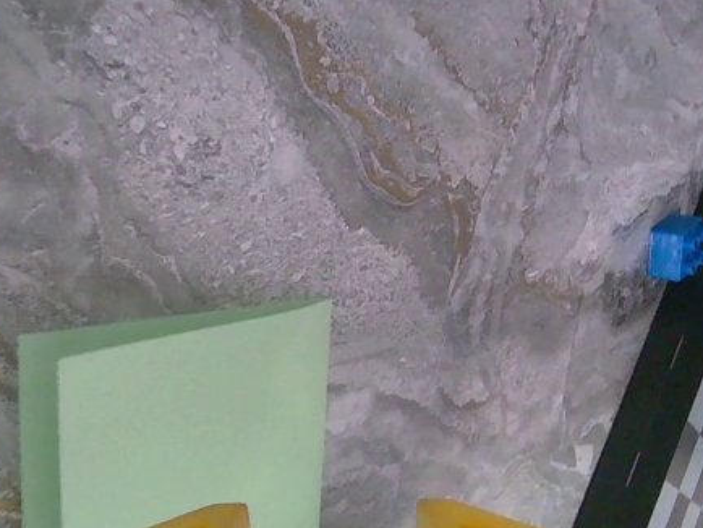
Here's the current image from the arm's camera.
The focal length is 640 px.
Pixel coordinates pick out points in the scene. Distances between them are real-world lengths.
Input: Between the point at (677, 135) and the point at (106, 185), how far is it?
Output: Straight line: 36.6 cm.
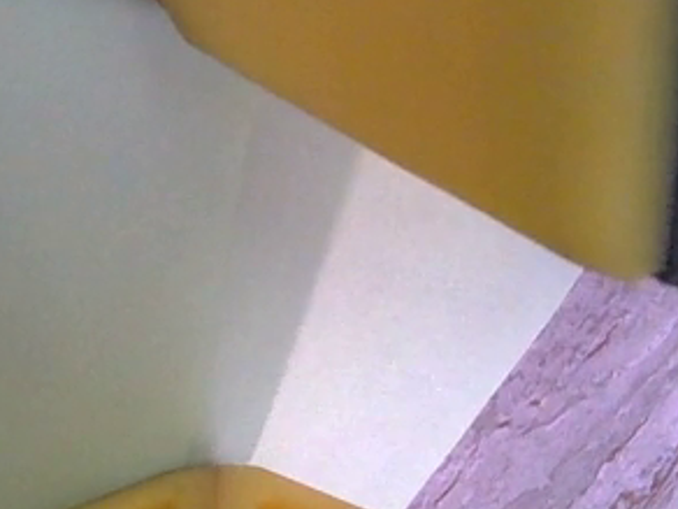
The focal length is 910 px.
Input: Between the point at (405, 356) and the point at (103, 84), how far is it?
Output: Straight line: 5.6 cm.
